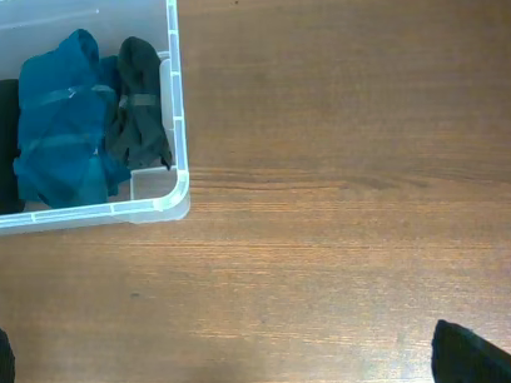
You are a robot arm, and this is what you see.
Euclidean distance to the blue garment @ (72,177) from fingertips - 0.425 metres
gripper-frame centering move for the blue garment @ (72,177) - 0.162 metres to the left, 0.102 metres down
